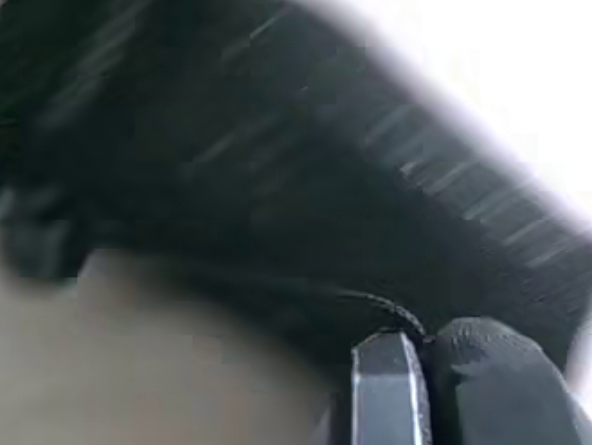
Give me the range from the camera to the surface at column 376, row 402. ~2.6 inches
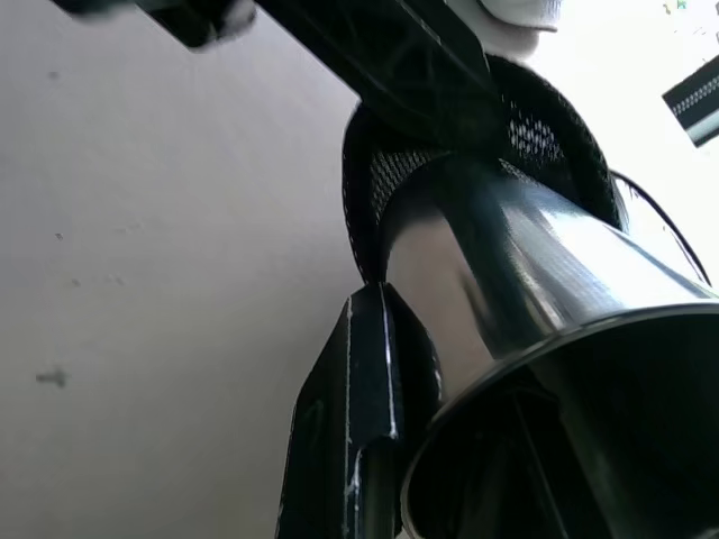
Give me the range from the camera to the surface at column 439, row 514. ~2.6 inches
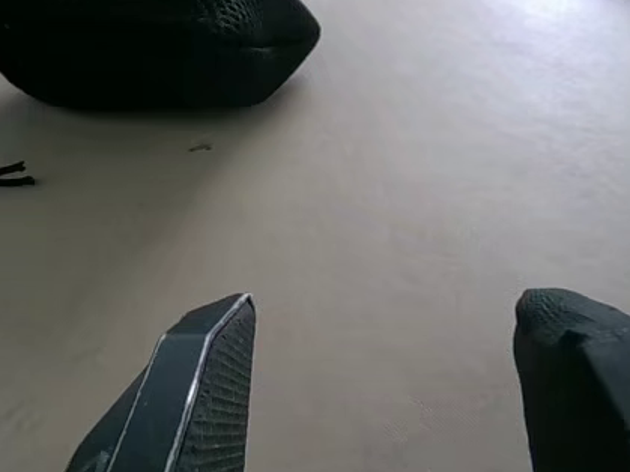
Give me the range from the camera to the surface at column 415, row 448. ~4.7 inches
